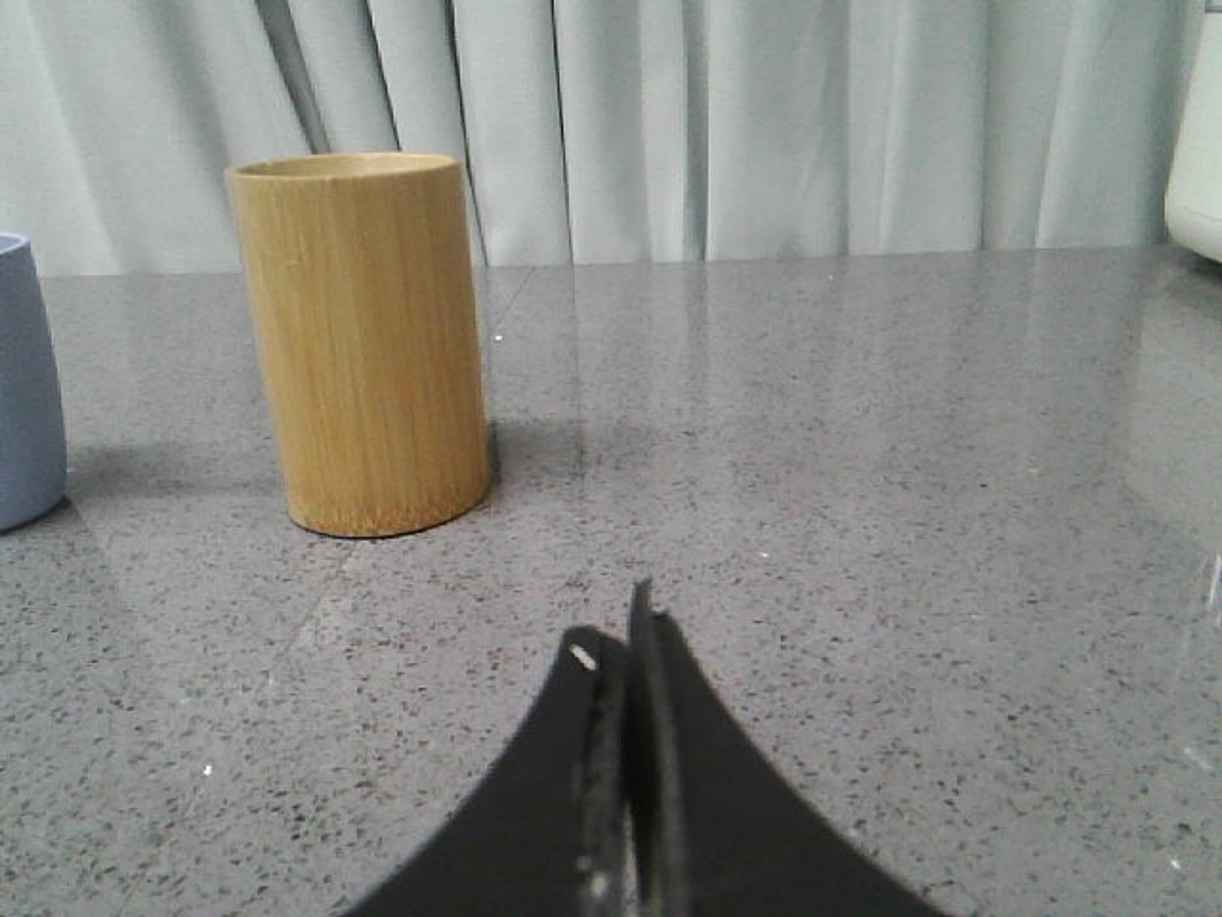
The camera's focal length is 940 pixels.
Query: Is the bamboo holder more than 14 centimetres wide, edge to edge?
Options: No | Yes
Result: No
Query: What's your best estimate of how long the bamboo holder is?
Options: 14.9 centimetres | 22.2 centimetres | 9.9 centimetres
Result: 14.9 centimetres
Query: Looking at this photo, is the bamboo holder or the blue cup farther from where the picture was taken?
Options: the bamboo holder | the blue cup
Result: the blue cup
